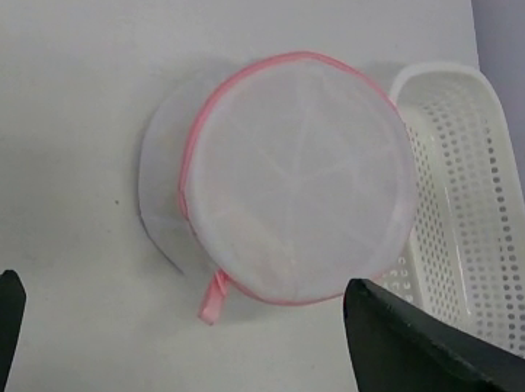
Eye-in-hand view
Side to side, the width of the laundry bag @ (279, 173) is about 198 millimeters.
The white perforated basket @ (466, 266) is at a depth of 694 millimeters.
